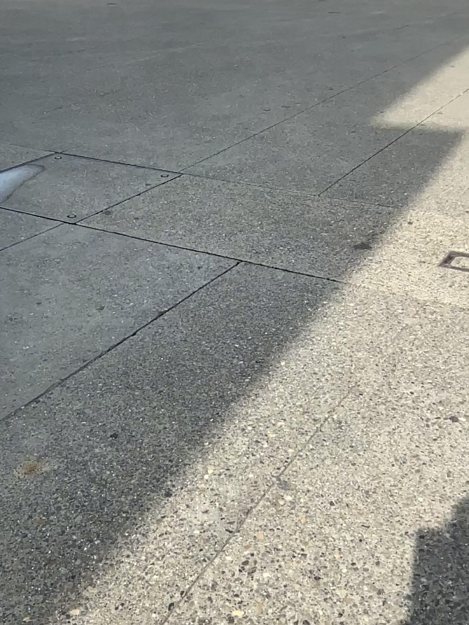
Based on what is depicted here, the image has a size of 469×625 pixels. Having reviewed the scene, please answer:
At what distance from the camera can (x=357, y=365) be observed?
2909 mm

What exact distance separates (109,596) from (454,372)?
5.35 ft

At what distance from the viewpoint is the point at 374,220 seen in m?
4.46

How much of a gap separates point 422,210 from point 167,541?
3.18 m

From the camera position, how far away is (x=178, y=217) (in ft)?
14.8

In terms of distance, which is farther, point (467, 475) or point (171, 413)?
point (171, 413)

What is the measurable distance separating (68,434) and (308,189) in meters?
3.01

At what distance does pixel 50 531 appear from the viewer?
2.06 meters

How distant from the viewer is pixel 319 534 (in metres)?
2.06

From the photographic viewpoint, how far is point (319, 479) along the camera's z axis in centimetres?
228

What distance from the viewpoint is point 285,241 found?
164 inches

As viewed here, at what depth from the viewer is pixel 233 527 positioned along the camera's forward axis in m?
2.09

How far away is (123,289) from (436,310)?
1479 mm

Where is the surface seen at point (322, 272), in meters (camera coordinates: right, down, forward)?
(0.45, -0.20, 3.78)

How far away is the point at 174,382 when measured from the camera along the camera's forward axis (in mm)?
2791

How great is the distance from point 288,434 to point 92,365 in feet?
2.91

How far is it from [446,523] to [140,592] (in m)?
0.89

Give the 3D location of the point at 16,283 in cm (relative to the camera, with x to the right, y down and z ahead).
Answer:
(-108, -15, 362)

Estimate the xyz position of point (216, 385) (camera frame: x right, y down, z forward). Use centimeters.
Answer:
(-7, 28, 277)
